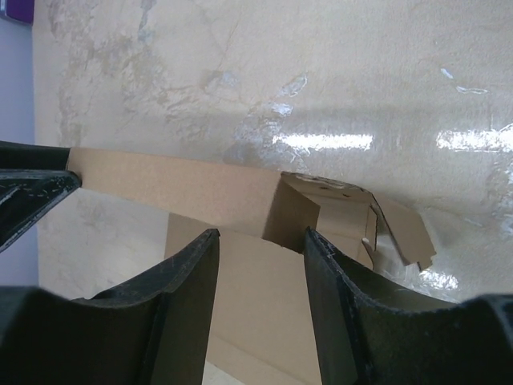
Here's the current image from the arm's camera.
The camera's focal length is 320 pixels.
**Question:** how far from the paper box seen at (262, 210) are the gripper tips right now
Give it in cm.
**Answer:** 1.6 centimeters

